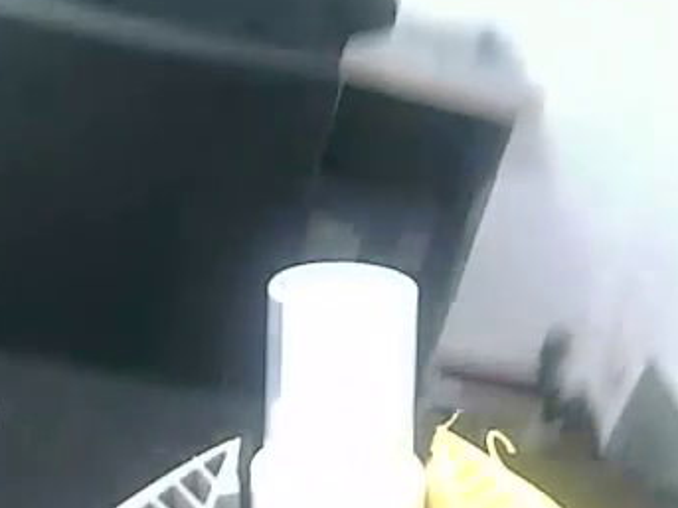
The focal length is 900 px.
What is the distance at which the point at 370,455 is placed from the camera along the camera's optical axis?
11.8 centimetres

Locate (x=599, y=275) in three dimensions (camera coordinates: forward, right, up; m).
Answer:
(1.304, 0.379, -0.032)

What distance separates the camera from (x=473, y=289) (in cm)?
147.2

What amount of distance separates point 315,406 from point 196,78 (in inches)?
22.01

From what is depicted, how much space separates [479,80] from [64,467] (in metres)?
0.770

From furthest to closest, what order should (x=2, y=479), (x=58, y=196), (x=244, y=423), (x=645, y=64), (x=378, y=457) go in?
(x=645, y=64) > (x=58, y=196) > (x=244, y=423) > (x=2, y=479) > (x=378, y=457)

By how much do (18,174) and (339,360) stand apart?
0.609 meters

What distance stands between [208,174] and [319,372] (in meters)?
0.581

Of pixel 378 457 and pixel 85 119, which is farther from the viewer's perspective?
pixel 85 119

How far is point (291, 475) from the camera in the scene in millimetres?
118

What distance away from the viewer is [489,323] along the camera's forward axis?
4.851 ft

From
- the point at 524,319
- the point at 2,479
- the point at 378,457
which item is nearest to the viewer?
the point at 378,457

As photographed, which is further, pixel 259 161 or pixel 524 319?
pixel 524 319

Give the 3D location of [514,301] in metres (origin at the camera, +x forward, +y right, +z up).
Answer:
(1.428, 0.280, -0.076)

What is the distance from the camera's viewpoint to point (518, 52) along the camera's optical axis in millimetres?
1233

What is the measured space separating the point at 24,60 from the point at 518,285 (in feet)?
3.086

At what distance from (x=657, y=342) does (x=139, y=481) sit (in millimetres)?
933

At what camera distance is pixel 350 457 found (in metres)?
0.118

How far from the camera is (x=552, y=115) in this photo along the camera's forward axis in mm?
1262

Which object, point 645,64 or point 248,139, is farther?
point 645,64

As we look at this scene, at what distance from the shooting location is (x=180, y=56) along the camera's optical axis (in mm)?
640

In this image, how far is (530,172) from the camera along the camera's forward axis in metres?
1.315

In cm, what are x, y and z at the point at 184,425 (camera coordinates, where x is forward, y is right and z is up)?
(55.3, -9.5, -10.6)
